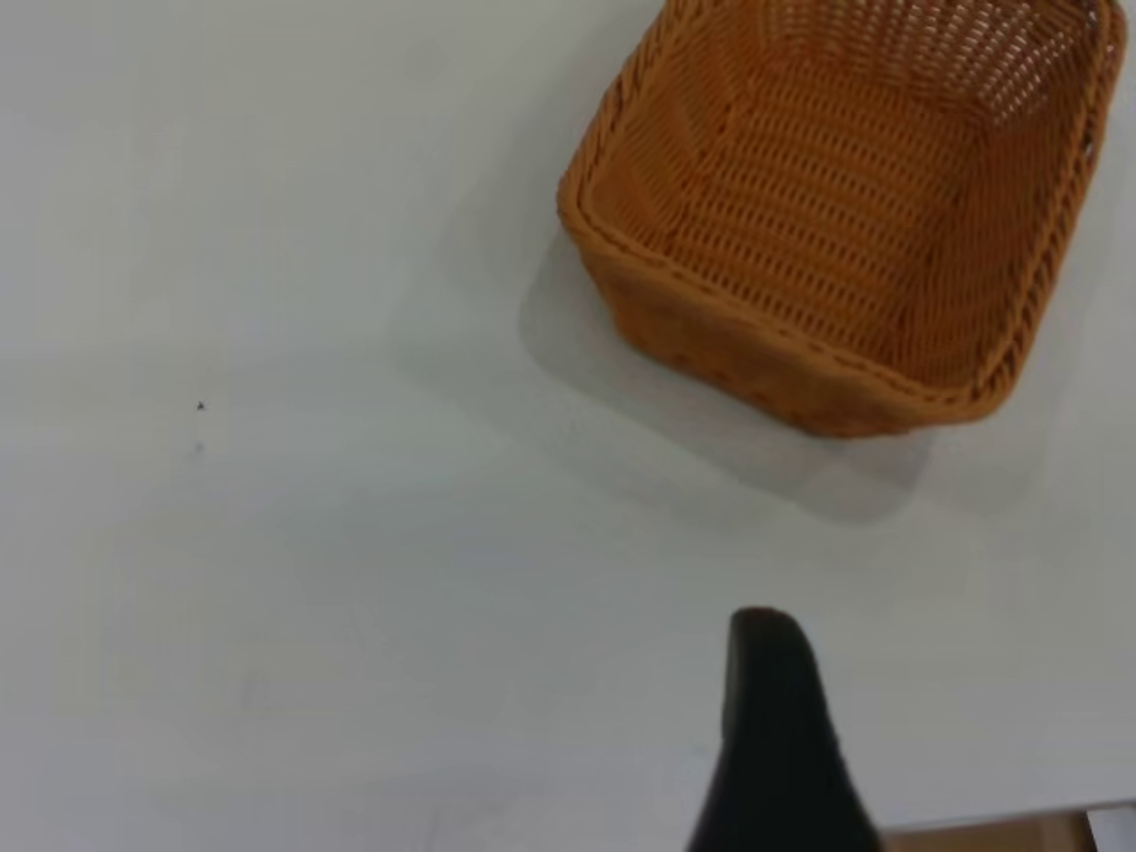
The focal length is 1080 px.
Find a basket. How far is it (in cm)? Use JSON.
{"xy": [844, 205], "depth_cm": 56.4}
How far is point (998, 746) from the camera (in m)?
0.450
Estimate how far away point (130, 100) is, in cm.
56.2
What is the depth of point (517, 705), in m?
0.435
